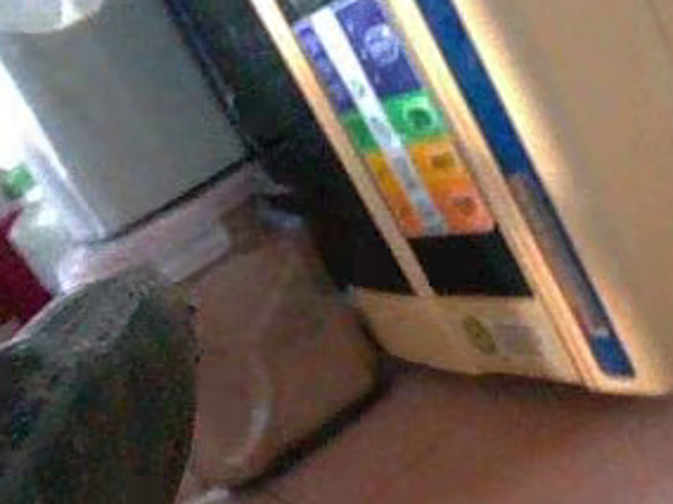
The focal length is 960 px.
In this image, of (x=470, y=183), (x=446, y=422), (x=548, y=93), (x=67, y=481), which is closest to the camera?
(x=67, y=481)

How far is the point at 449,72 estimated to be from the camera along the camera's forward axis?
0.328m

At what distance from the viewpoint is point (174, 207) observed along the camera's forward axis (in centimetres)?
49.0

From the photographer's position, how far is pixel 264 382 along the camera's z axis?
48.6 cm

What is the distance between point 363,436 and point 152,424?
40.8 centimetres

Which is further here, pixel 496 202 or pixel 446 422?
pixel 446 422

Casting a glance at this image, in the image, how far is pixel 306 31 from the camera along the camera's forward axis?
39.0cm

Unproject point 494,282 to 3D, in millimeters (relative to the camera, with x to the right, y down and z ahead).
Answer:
(63, 12, 377)

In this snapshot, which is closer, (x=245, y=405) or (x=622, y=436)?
(x=622, y=436)

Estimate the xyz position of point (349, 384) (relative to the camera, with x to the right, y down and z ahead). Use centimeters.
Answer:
(0.7, 7.0, 50.3)

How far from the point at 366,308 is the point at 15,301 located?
1.125 ft

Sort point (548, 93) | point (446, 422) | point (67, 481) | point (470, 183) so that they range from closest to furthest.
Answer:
point (67, 481) < point (548, 93) < point (470, 183) < point (446, 422)

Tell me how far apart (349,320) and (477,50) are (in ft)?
0.744

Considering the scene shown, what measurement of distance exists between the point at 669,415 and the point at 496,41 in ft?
0.538

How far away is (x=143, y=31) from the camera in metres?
0.498

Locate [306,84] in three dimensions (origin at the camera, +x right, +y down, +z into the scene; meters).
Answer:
(-0.012, -0.072, 0.413)

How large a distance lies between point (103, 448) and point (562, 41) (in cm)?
26.6

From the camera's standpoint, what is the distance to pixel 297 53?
0.404m

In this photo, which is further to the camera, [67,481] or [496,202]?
[496,202]

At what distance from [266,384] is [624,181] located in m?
0.232

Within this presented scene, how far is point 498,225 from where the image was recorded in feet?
1.159

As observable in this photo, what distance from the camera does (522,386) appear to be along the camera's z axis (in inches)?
17.47

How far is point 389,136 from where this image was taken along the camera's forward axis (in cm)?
38.1
